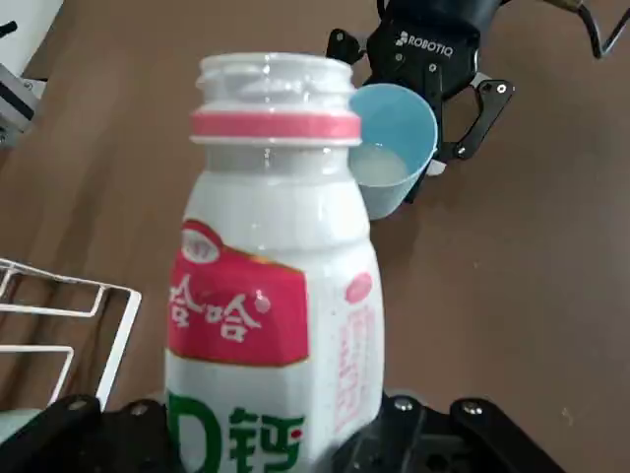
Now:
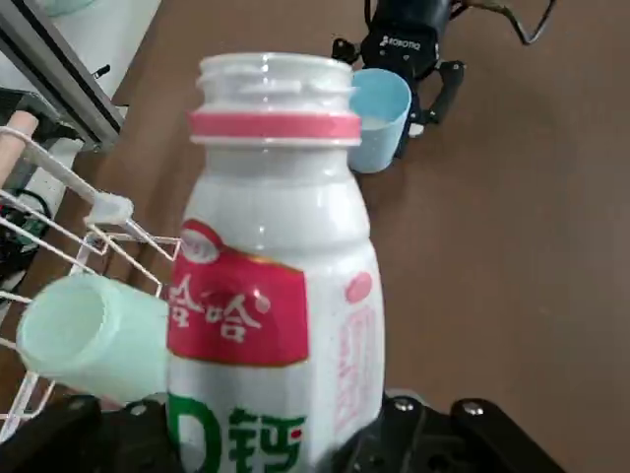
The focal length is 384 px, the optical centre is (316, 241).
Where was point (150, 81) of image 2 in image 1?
[78, 46]
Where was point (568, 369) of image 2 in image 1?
out of view
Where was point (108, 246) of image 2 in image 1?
[9, 284]
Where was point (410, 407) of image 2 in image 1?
on the gripper
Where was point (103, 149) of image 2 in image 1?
[8, 141]
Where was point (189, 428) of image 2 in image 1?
moved
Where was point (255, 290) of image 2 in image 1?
moved
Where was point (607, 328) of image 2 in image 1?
out of view
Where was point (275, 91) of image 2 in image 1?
moved
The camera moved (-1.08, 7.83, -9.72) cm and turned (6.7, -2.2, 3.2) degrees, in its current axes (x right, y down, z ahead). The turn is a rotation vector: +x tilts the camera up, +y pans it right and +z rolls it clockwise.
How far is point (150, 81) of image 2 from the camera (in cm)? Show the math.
Same point in image 1: (78, 46)
Lens distortion: small
With the camera's turn undone = (78, 46) rotated by (-6.7, 2.2, -3.2) degrees = (100, 115)
Parallax in x = 100 - 150 = -50 px
Pixels from centre = 100 - 316 = -216 px
Depth = (focal length × move right - pixels from centre × move ahead) / parallax = (384 × (-1.08) - (-216) × (-9.72)) / (-50) = (-414.72 - 2099.52) / (-50) = -2514.24 / (-50) = 50.3 cm
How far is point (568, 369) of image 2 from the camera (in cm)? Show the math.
Same point in image 1: out of view, so can't triangulate
Estimated depth ≈ 31.7 cm
